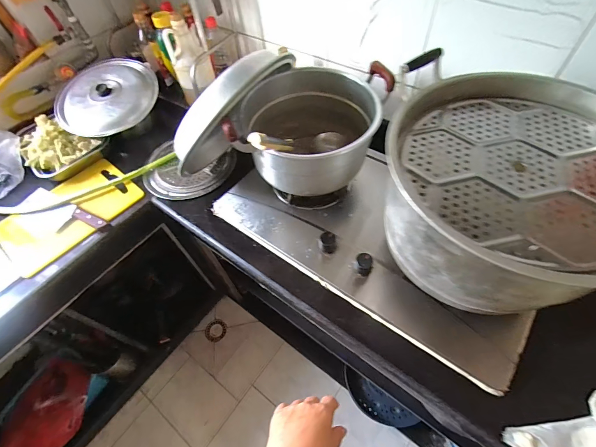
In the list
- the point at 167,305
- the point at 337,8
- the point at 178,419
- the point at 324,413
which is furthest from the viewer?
the point at 167,305

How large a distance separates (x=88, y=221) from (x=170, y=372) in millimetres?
833

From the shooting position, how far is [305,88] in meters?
0.687

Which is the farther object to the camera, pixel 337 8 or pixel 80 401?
pixel 80 401

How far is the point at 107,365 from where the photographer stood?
44.62 inches

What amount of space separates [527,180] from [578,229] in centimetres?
8.8

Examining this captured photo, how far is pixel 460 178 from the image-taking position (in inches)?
17.29

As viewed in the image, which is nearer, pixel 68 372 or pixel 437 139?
pixel 437 139

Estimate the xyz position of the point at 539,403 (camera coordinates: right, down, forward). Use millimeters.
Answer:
(399, 297, 505)

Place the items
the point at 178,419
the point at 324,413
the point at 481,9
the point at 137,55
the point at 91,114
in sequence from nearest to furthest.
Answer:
the point at 324,413, the point at 481,9, the point at 91,114, the point at 137,55, the point at 178,419

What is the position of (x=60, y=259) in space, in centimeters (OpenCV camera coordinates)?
(-57.3, 8.8, 73.8)

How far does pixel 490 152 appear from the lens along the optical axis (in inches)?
18.15

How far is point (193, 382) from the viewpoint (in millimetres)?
1263

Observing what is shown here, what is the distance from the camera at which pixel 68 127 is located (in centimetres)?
85.1

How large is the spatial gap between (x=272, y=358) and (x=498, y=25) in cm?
125.6

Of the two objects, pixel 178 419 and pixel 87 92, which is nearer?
pixel 87 92

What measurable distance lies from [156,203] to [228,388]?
2.758ft

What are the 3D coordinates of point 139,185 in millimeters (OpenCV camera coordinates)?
(-438, -106, 846)

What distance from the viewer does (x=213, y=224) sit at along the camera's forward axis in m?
0.771

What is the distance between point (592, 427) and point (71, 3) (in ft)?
4.815

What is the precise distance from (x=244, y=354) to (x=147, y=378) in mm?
407

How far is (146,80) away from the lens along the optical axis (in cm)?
89.1

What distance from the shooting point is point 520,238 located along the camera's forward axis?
379 mm
